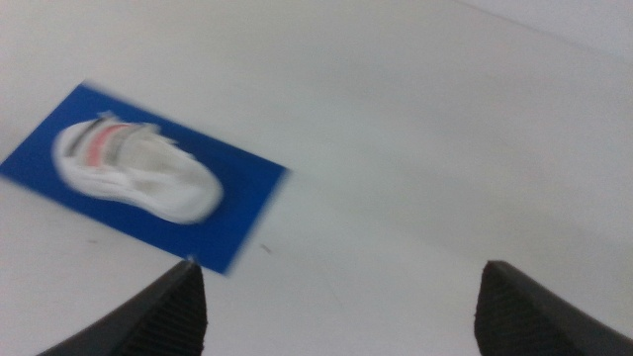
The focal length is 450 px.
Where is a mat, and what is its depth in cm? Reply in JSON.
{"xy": [242, 202], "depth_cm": 35.0}
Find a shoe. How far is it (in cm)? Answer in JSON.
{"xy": [134, 173], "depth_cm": 30.8}
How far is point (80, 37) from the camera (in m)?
0.431
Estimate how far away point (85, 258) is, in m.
0.315
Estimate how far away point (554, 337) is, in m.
0.084
